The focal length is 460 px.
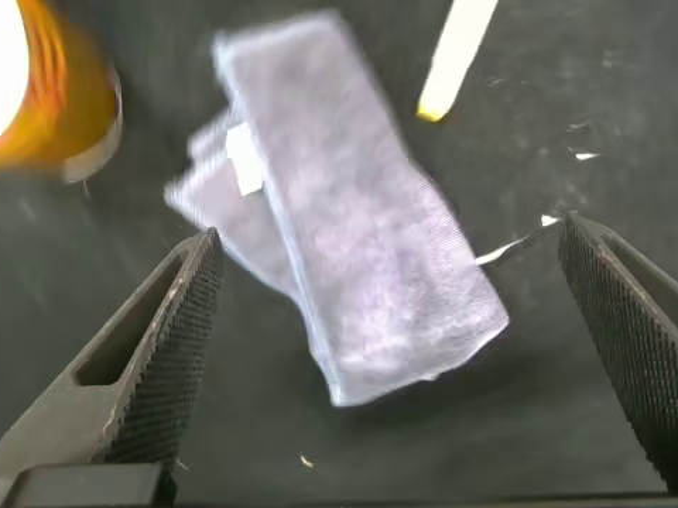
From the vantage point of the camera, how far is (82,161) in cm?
20.5

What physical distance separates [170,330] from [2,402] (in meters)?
0.186

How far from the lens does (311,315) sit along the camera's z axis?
223 mm

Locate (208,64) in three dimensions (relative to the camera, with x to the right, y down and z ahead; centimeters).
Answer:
(-6.2, -9.1, 21.9)

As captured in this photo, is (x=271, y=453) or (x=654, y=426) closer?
(x=654, y=426)

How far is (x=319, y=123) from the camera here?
207 millimetres

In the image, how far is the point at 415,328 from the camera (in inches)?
8.98

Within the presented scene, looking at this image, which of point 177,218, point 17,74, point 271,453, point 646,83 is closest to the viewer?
point 17,74

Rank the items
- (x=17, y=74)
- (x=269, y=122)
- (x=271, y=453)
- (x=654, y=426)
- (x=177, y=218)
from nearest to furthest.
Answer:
1. (x=654, y=426)
2. (x=17, y=74)
3. (x=269, y=122)
4. (x=177, y=218)
5. (x=271, y=453)

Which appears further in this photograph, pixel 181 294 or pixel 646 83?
pixel 646 83

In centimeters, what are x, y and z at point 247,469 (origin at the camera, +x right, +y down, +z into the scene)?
(-4.9, 11.6, 24.6)

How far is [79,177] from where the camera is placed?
0.214m

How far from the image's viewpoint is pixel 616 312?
0.307ft

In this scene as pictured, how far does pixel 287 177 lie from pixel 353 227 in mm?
40

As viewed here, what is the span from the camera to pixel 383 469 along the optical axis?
26.3 centimetres

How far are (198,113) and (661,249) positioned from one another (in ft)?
0.960

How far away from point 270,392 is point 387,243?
0.102 metres

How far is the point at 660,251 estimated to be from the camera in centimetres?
28.8

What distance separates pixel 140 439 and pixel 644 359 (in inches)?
3.65

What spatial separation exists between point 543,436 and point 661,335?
0.786 ft

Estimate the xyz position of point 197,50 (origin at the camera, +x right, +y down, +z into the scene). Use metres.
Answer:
(-0.067, -0.097, 0.218)

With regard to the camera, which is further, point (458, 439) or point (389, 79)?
point (458, 439)

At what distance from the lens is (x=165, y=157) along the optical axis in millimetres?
221
